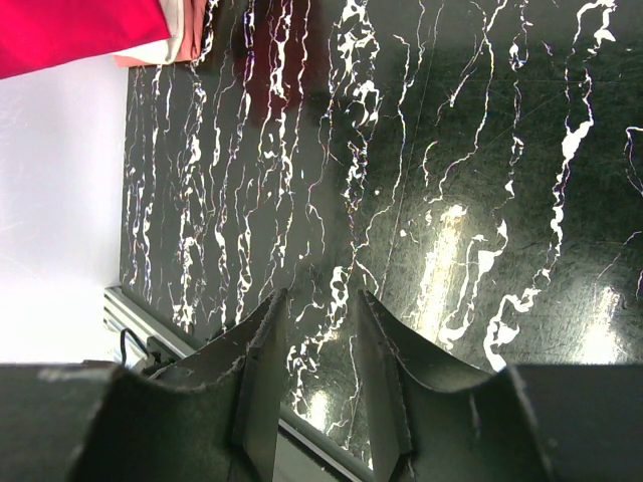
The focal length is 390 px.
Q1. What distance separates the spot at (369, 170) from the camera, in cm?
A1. 39.2 cm.

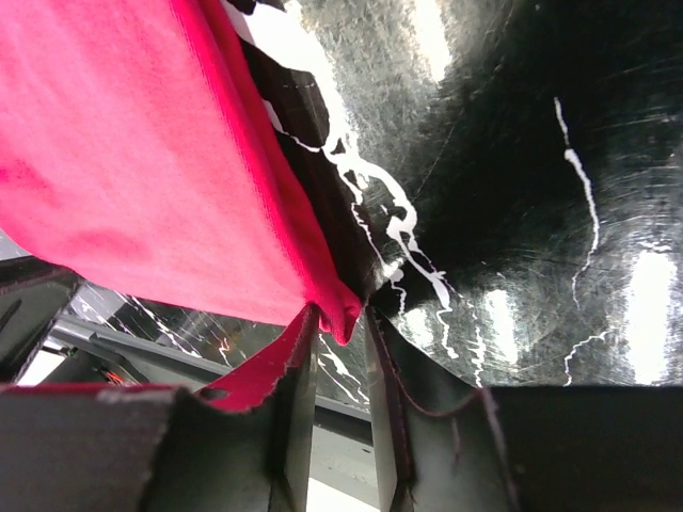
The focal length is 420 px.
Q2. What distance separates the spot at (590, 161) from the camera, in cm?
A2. 7.8 cm.

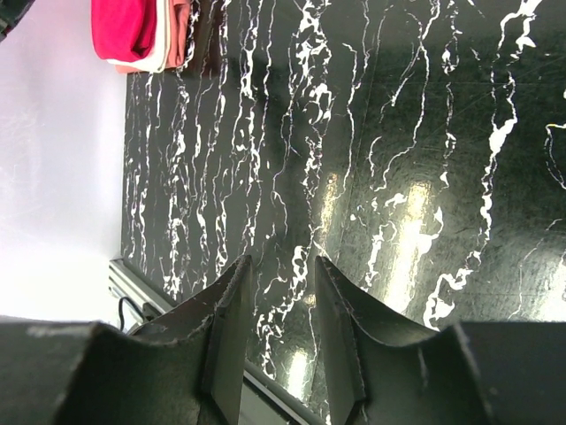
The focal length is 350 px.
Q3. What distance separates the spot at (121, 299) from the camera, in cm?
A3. 82.4 cm.

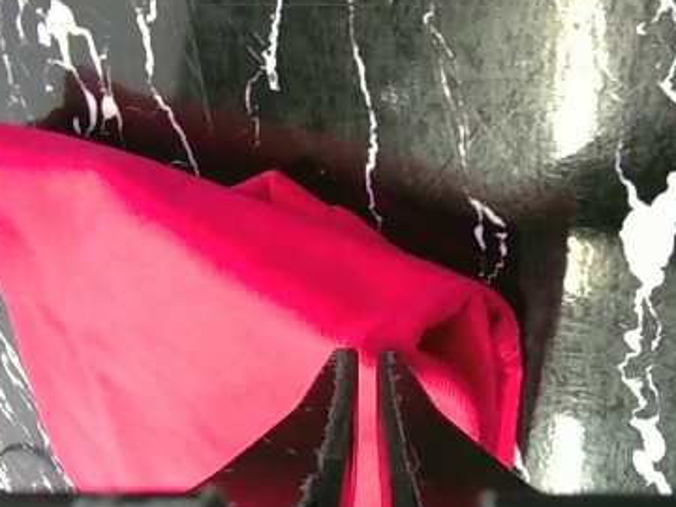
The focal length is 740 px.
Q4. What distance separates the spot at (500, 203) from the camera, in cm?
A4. 16.1 cm.

